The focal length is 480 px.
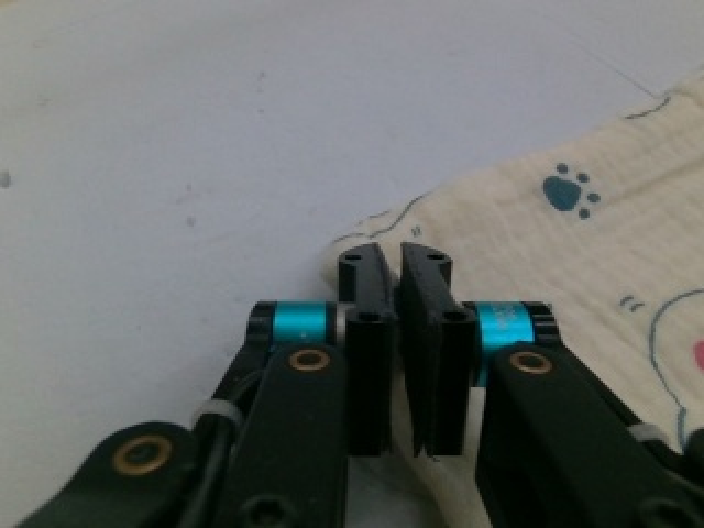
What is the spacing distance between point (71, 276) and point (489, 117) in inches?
5.11

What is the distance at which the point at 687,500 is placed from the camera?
4.8 cm

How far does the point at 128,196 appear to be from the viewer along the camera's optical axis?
5.27 inches

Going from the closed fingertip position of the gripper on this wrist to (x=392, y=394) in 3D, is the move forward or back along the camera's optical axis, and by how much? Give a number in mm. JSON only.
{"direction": "back", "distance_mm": 26}

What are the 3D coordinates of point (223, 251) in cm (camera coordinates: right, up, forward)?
(-3.4, 0.3, 12.5)

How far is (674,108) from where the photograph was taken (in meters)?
0.157

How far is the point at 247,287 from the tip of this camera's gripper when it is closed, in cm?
3.4

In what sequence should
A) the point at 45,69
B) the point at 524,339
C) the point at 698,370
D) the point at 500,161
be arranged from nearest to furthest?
the point at 524,339, the point at 698,370, the point at 500,161, the point at 45,69

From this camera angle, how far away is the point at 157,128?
0.148m

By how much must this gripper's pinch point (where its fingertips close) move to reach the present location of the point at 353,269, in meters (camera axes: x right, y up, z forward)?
(-0.007, 0.006, -0.020)

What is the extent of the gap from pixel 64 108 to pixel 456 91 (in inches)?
5.06

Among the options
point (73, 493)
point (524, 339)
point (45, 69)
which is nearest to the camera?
point (73, 493)

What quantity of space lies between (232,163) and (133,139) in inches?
1.32

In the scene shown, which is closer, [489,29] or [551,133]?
[551,133]

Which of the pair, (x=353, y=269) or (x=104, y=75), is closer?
(x=353, y=269)

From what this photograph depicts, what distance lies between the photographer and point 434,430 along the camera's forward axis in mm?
79

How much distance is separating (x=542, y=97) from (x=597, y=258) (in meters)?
0.063

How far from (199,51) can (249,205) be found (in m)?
0.075

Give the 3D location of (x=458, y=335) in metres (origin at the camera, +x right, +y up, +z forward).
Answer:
(0.017, -0.011, 0.076)

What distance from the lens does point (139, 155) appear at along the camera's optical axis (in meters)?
0.142

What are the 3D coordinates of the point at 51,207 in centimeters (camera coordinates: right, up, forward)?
(-8.4, 1.6, 13.1)

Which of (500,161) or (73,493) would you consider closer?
(73,493)

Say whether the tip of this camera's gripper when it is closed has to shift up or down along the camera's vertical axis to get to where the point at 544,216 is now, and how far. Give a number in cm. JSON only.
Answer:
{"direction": "up", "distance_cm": 2.1}

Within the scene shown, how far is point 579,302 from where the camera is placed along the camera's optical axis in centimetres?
11.9

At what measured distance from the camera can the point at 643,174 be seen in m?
0.141

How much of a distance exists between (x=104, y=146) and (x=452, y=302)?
0.120m

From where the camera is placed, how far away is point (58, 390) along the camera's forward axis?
0.105 metres
